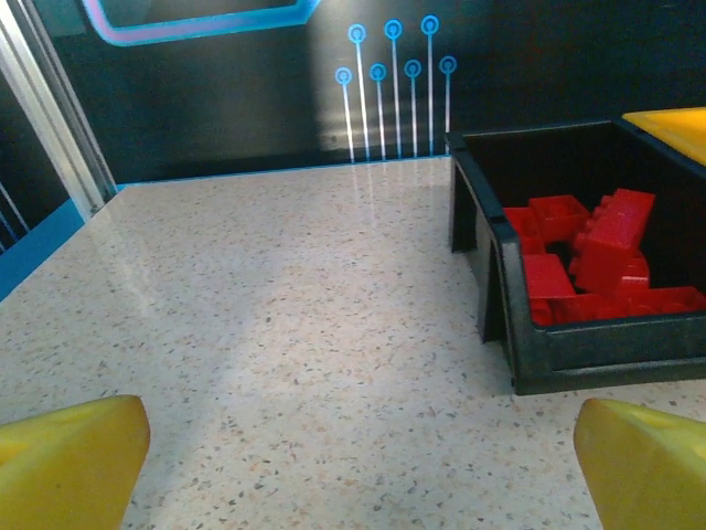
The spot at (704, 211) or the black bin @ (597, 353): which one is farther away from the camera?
spot at (704, 211)

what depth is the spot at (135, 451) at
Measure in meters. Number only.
0.090

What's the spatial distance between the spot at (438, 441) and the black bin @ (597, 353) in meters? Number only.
0.079

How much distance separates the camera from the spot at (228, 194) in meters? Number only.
0.447

